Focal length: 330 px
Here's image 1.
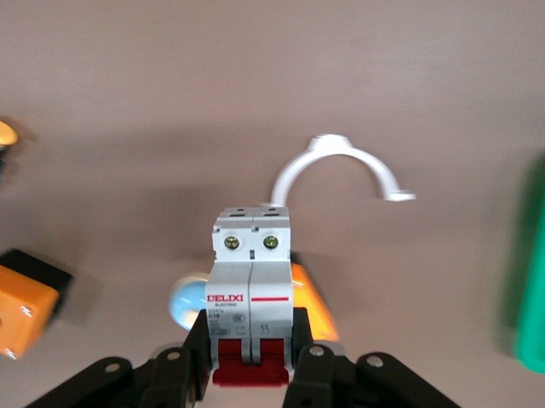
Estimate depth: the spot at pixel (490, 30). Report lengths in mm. The camera is 299 mm from the spot at pixel (490, 30).
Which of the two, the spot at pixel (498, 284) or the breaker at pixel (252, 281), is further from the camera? The farther one is the spot at pixel (498, 284).
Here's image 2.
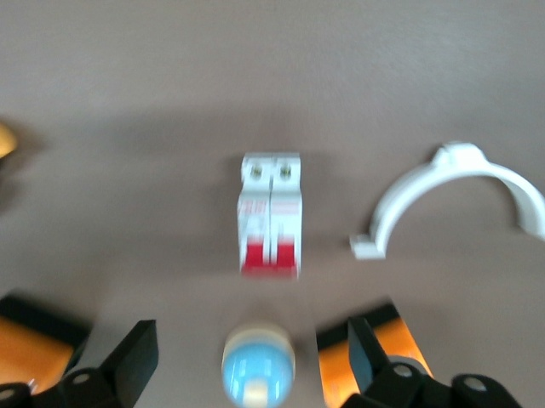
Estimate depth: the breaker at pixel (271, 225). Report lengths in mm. 184 mm from the camera.
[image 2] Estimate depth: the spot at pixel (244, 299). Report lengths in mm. Somewhere near 277 mm.
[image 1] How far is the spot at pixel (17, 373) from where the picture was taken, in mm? It's roughly 430 mm from the lens.
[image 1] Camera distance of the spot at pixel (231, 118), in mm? I'd say 327 mm.
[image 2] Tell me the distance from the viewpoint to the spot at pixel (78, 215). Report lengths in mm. The camera is 258 mm from the spot at pixel (78, 215).
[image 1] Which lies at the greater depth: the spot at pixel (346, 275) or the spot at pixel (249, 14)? The spot at pixel (346, 275) is deeper.
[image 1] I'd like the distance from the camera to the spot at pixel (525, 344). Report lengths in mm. 367 mm, roughly.
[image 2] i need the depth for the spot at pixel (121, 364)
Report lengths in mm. It's about 115 mm away.
